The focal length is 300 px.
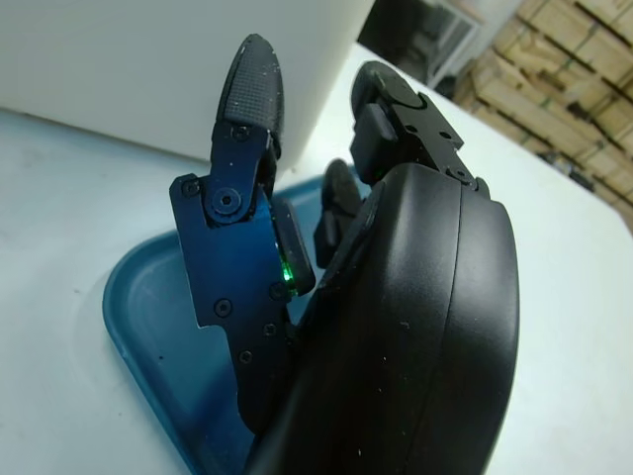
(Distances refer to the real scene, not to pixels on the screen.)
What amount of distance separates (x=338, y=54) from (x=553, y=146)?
3404mm

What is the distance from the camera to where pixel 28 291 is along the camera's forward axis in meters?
0.133

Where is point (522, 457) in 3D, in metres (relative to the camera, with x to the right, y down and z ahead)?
(0.152, 0.159, 0.206)

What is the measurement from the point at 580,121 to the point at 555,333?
3222 millimetres

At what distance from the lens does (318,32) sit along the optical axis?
141mm

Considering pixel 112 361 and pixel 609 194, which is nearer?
pixel 112 361

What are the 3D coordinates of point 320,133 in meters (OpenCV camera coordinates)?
(0.012, -0.093, 0.276)

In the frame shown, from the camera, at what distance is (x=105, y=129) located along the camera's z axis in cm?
17.2

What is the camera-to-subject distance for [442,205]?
69 millimetres

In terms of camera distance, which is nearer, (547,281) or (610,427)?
(610,427)

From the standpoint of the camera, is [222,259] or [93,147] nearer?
[222,259]

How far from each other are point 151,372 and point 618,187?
3908 millimetres

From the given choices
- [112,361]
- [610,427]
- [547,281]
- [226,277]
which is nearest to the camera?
[226,277]

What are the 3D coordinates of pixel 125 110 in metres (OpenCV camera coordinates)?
(-0.100, -0.068, 0.163)

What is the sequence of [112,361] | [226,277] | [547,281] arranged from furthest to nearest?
1. [547,281]
2. [112,361]
3. [226,277]

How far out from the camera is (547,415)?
0.234 metres

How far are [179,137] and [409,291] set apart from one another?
167 mm

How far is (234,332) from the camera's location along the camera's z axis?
7.0 cm

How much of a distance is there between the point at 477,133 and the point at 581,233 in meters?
0.217

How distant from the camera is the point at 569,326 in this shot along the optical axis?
30.7 centimetres

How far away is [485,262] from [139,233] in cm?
16.6

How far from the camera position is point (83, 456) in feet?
0.373

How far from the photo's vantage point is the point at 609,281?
399mm
